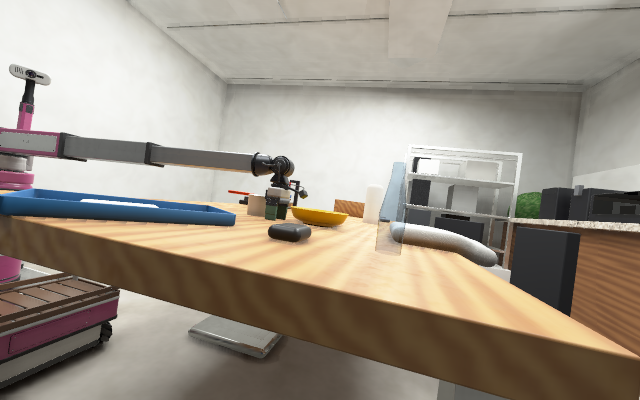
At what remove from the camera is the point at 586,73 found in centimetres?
332.6

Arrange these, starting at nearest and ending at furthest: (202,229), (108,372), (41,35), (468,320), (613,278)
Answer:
(468,320)
(202,229)
(108,372)
(613,278)
(41,35)

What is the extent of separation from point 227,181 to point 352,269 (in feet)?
16.970

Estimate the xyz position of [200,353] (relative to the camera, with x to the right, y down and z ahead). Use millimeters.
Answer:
(-608, 781, 1299)

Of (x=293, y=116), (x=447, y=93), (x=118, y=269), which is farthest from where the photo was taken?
(x=293, y=116)

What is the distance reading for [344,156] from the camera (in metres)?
4.577

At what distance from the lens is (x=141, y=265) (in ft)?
1.037

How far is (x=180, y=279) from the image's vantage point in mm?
301

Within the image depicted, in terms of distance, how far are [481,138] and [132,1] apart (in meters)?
5.196

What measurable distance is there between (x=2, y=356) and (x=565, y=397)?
1518 millimetres

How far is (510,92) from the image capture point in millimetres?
3984

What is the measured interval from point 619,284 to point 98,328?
10.074 ft

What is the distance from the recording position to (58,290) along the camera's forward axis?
3.930 ft

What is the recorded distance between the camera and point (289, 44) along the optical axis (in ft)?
11.836

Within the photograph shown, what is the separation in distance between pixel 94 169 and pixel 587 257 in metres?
5.004

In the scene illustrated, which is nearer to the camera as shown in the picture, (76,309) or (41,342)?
(41,342)

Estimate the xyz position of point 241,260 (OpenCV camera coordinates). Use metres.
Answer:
(-0.097, 0.074, 0.314)

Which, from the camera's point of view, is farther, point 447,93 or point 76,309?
point 447,93

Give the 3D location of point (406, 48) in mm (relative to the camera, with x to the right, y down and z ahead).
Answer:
(1114, -1952, 3289)

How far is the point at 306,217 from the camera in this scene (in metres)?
0.869

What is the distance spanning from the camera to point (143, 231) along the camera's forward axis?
0.403 m

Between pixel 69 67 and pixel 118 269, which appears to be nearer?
pixel 118 269

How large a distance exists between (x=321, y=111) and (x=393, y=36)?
187.0cm
